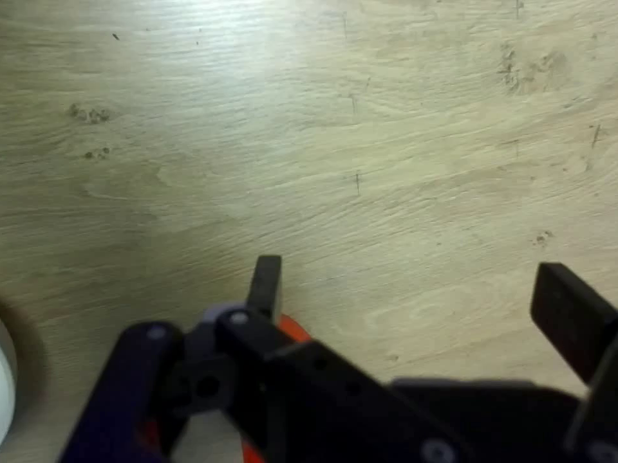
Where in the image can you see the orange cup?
[294, 328]

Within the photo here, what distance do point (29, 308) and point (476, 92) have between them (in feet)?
1.294

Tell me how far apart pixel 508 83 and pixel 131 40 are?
12.12 inches

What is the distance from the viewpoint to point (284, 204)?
0.383 metres

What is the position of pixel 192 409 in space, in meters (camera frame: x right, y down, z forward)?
(-0.028, 0.043, 0.115)

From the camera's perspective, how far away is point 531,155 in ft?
1.433

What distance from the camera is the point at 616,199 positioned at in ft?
1.568

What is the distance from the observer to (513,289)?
0.472 m

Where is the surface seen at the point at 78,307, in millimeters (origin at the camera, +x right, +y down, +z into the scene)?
(-174, 58, 358)

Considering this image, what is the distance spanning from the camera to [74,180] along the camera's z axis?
33.4cm

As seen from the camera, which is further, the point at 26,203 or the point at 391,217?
the point at 391,217

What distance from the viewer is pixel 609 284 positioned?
50.5 centimetres

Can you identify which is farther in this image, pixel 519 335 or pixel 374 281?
pixel 519 335

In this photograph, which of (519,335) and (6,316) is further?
(519,335)

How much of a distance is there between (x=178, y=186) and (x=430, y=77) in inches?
8.71

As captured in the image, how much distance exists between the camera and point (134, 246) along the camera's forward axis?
14.10 inches

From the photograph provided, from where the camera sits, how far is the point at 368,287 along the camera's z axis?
42.5cm
